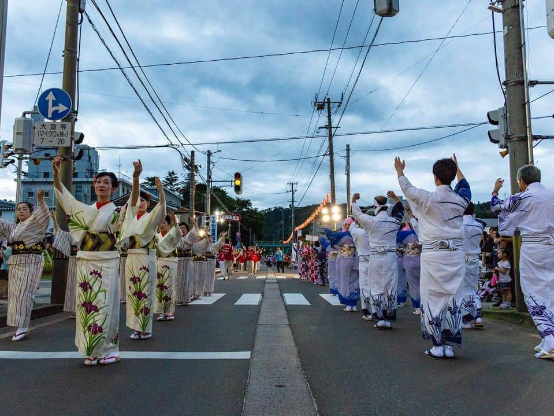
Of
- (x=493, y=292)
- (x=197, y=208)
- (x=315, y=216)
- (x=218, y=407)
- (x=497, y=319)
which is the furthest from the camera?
(x=197, y=208)

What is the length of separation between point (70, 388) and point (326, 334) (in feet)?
11.2

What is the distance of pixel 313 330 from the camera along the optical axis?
645cm

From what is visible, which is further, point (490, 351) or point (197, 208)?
point (197, 208)

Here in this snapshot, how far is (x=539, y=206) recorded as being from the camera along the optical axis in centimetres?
504

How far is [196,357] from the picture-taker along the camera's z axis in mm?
4674

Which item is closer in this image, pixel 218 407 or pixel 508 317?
pixel 218 407

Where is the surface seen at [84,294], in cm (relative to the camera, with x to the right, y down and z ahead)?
(-185, 83, 445)

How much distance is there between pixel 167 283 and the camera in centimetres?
779

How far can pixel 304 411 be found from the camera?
3.05m

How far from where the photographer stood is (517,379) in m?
3.89

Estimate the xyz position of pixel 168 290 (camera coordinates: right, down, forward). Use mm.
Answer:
(-1796, 1363, 7771)

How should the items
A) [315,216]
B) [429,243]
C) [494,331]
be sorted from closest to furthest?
1. [429,243]
2. [494,331]
3. [315,216]

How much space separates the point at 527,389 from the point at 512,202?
229cm

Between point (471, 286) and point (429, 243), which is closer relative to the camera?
point (429, 243)

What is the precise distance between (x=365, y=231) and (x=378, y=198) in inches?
25.9

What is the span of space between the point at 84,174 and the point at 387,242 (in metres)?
49.4

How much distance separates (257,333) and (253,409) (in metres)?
3.05

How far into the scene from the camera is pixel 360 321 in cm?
743

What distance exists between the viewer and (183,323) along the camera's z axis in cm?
729

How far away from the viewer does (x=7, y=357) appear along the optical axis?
465 cm

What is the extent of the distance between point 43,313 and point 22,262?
270cm

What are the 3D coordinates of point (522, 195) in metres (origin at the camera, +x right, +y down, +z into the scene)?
(2.67, -0.14, 5.21)
